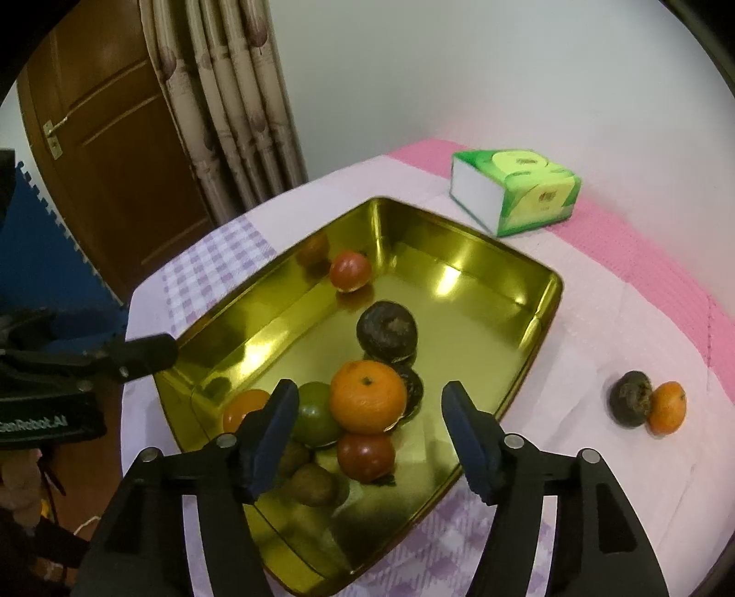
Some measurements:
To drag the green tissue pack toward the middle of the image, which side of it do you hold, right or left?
left
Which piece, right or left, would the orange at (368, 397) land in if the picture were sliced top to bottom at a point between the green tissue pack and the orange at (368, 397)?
left
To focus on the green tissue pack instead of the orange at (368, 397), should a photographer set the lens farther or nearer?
farther
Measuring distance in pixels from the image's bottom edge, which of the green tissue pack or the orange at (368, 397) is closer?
the orange
